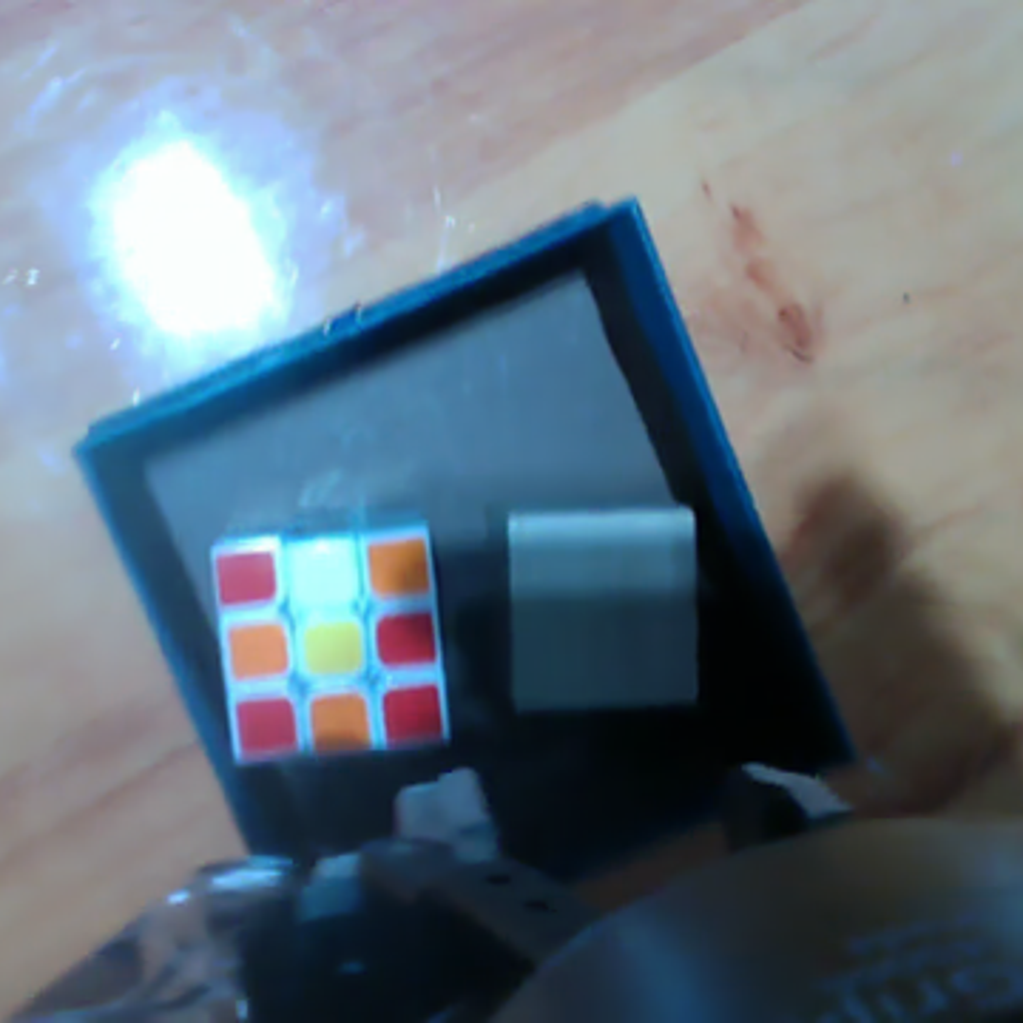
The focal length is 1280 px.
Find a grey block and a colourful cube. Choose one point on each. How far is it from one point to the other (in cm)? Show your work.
Grey block: pixel (606, 609), depth: about 33.2 cm
Colourful cube: pixel (325, 646), depth: about 32.2 cm
Offset across the image: about 7.3 cm
Depth offset = 33.2 - 32.2 = 1.0 cm
Total distance = sqrt(offset across the image^2 + depth offset^2) = sqrt(7.3^2 + 1.0^2) = 7.4 cm
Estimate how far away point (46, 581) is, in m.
0.38
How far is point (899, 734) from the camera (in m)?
0.40
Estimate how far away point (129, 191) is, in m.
0.37
